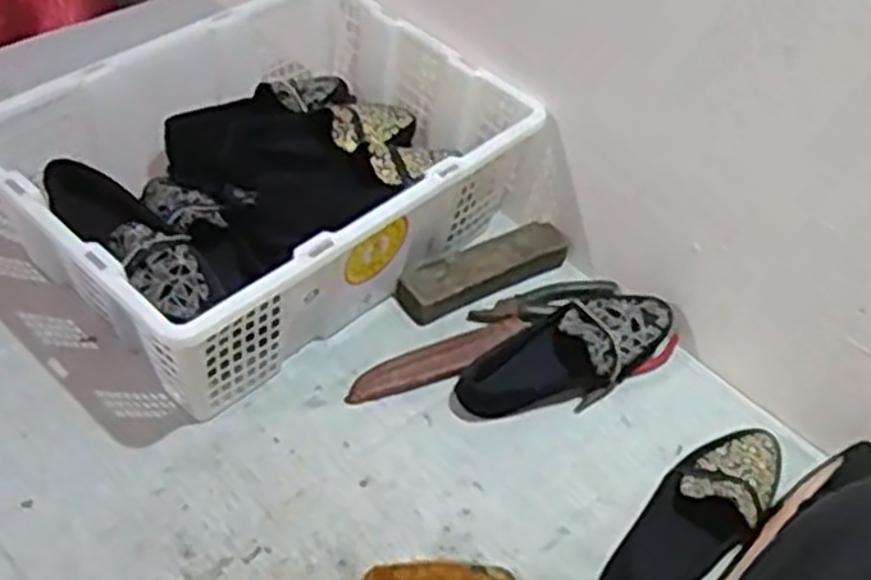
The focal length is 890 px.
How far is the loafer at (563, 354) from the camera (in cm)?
88.7
